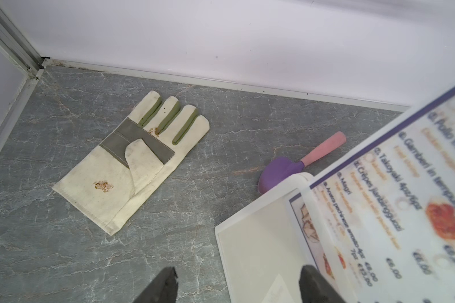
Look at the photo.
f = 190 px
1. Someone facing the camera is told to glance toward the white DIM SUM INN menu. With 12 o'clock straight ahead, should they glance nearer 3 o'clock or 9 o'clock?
9 o'clock
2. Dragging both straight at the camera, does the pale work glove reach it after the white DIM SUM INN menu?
yes
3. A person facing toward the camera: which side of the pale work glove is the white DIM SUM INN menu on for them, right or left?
left
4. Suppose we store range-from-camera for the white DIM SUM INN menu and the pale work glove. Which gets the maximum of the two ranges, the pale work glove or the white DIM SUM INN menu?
the pale work glove
